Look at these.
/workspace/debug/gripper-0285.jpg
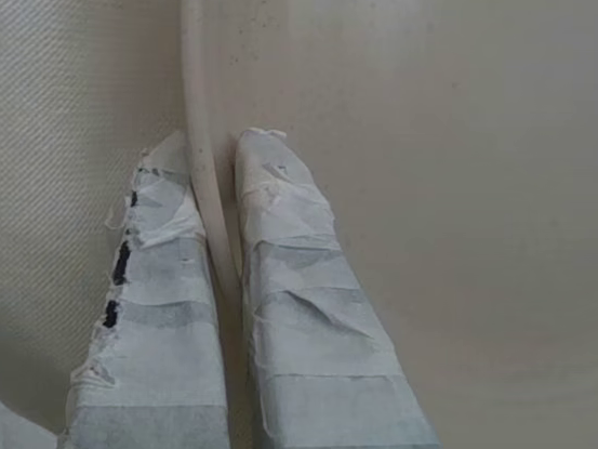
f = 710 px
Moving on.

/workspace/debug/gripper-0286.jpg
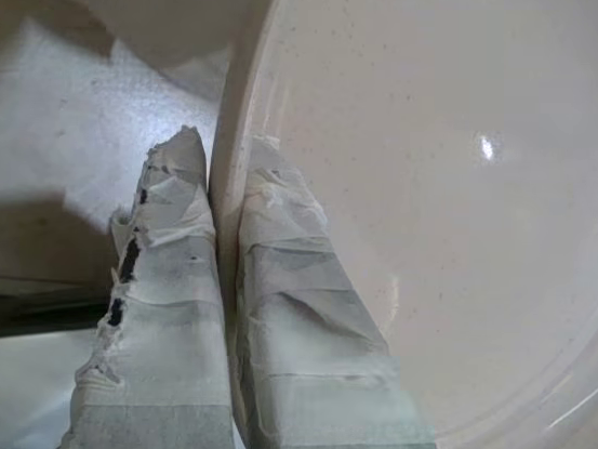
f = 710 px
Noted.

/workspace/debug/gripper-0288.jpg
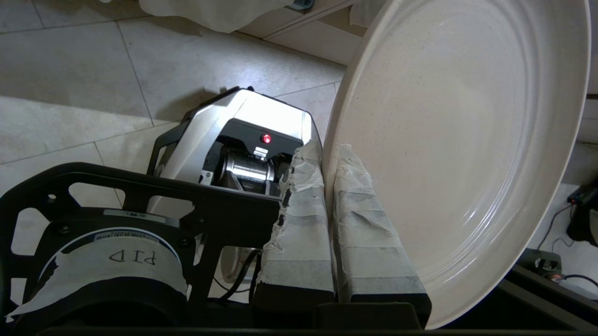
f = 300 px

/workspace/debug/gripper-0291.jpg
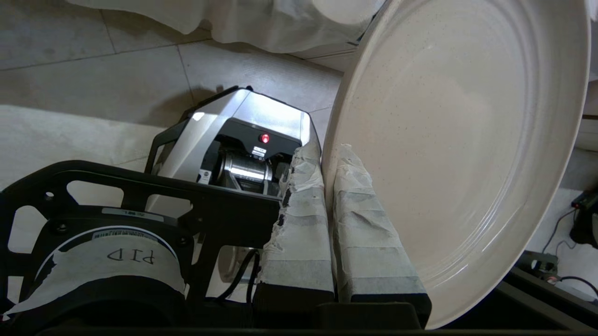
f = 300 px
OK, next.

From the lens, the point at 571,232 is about 2447 mm away.
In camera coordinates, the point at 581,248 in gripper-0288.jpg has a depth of 2459 mm.
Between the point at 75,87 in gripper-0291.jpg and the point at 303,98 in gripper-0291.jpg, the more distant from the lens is the point at 303,98 in gripper-0291.jpg.
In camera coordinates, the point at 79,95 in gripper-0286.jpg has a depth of 613 mm.
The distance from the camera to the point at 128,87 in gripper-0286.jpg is 629 mm.
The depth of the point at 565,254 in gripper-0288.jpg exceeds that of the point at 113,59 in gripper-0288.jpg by 1462 mm.
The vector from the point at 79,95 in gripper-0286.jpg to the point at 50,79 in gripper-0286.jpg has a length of 30 mm.
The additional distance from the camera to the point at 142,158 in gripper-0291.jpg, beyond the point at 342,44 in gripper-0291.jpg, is 212 mm.
